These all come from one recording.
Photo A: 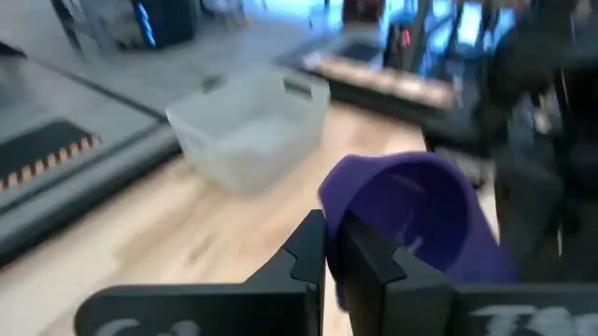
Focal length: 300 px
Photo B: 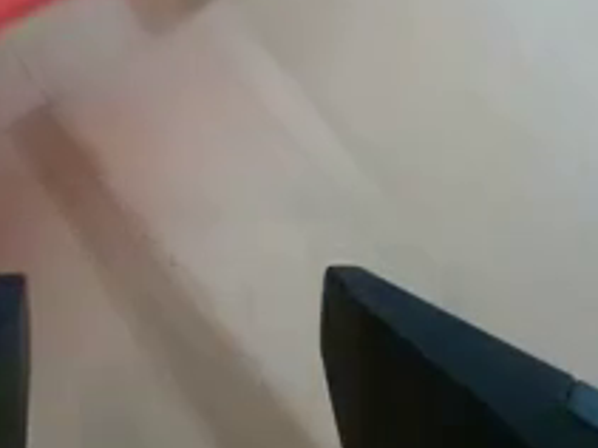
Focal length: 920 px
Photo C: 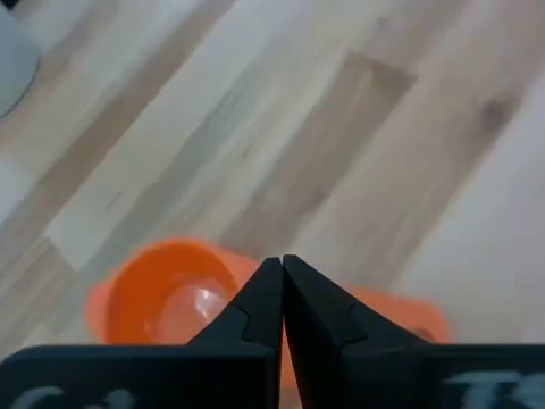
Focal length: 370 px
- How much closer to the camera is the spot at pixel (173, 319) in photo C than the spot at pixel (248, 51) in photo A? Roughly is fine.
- 113 inches
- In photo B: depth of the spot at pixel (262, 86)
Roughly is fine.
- 6 inches
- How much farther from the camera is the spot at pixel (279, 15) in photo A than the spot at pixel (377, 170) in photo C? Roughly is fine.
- 128 inches
